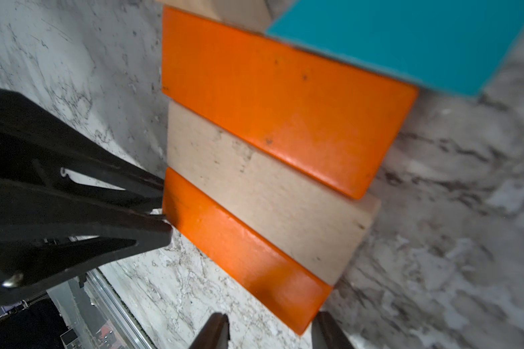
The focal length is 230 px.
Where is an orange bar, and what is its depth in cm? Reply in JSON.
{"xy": [278, 281], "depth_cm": 8.0}
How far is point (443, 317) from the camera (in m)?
0.072
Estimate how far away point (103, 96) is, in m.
0.150
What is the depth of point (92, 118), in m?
0.169
